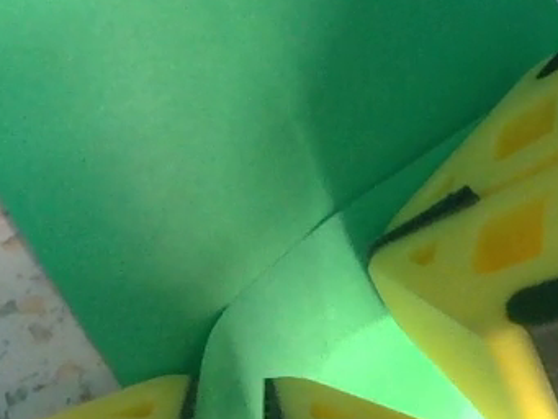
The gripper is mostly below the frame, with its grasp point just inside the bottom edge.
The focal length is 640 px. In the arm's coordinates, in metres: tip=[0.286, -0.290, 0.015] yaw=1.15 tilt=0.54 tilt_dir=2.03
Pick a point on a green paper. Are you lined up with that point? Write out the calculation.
Green paper: at (192, 10)
Spot straight below the gripper: (223, 399)
Gap right in the image ≈ -0.005 m
Gap up in the image ≈ 0.057 m
Image right, in the arm's axes = (cos(yaw), sin(yaw)) = (cos(1.15), sin(1.15)) = (0.408, 0.913)
Image up, in the arm's axes = (-sin(yaw), cos(yaw)) = (-0.913, 0.408)
Move = gap right × image right + gap up × image up = -0.005 × (0.408, 0.913) + 0.057 × (-0.913, 0.408) = (-0.054, 0.019) m
New position = tip + move = (0.286, -0.290) + (-0.054, 0.019) = (0.232, -0.271) m
Length of the move = √((-0.054)² + 0.019²) = 0.057 m
Lined up (within 0.02 m)? 0.057 ≥ 0.02, so no
